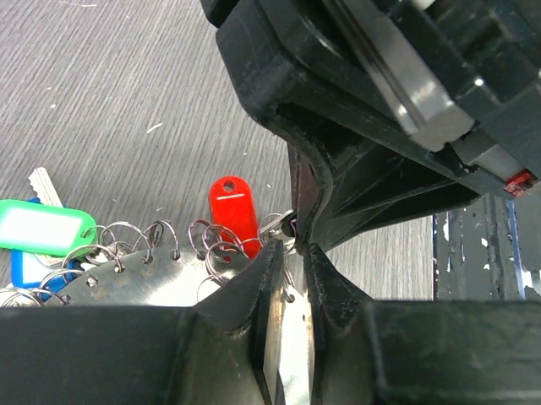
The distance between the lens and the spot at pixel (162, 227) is 18 centimeters.
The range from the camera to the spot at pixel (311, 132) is 7 centimeters.
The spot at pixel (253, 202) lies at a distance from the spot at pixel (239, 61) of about 14 centimeters.
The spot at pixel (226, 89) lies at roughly 23 centimeters from the camera.
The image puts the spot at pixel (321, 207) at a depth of 11 centimeters.
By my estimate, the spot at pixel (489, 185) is 9 centimeters from the camera.
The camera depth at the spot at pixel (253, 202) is 20 centimeters.
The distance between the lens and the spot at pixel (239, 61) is 6 centimeters.
